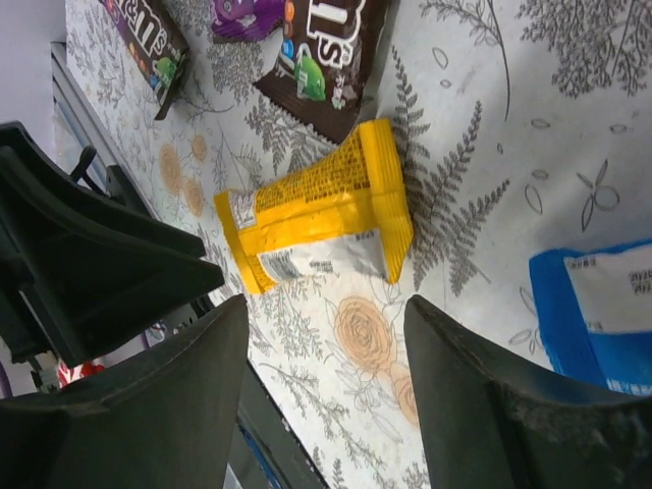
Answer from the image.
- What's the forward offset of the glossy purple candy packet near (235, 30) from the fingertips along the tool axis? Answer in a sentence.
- The glossy purple candy packet near (235, 30) lies ahead of the gripper tips, along the gripper axis, by 6 in.
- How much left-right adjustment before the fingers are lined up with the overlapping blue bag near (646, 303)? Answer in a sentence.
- To line the gripper up with the overlapping blue bag near (646, 303), it needs to move 3 in to the right.
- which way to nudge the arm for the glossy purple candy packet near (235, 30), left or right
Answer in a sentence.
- Compared with the jaws, the glossy purple candy packet near (235, 30) is off to the left.
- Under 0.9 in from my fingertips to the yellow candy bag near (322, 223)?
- No.
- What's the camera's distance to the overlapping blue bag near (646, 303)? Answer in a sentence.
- The overlapping blue bag near (646, 303) has a depth from the camera of 4 in.
